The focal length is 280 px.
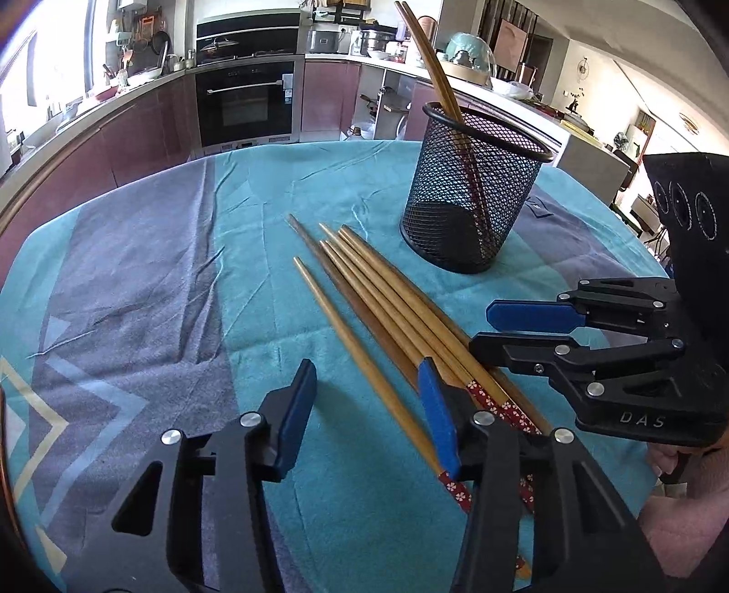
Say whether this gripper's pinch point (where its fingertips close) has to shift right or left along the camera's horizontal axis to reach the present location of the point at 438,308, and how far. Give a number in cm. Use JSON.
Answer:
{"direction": "right", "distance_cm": 4.2}

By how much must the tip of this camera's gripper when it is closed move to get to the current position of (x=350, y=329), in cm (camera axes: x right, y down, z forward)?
(-0.8, -1.7, 1.2)

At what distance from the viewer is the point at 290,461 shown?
7.0 cm

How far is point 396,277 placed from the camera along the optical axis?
169 mm

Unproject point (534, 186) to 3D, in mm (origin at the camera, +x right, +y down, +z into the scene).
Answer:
(240, -154, 328)

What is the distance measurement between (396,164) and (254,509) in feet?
0.995

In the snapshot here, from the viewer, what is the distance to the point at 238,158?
23.7cm

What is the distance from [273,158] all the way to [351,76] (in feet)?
6.736

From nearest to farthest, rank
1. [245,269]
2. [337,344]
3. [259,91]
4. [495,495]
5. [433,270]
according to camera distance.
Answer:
[495,495] < [337,344] < [245,269] < [433,270] < [259,91]

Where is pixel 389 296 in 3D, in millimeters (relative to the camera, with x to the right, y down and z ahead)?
(13, 1, 159)

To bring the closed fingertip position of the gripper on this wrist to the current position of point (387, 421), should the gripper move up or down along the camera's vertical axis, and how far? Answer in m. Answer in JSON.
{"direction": "down", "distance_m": 0.021}

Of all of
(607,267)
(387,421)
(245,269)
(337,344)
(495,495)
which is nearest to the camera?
(495,495)

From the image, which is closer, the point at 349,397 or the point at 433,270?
the point at 349,397

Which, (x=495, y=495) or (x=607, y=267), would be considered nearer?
(x=495, y=495)

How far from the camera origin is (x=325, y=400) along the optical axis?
4.59 inches

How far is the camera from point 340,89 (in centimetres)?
177.1

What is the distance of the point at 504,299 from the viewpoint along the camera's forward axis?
17.3cm

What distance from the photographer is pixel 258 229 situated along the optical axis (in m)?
0.183

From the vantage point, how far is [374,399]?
0.120 m

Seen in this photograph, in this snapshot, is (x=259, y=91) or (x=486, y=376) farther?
(x=259, y=91)

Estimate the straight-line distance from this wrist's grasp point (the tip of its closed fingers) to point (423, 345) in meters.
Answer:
0.032

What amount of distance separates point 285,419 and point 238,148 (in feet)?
7.830

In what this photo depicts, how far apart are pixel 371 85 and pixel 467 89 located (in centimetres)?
106.3

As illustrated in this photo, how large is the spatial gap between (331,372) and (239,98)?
2269mm

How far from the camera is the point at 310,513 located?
0.272 feet

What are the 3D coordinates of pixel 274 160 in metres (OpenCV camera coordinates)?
(-0.092, -0.133, 0.246)
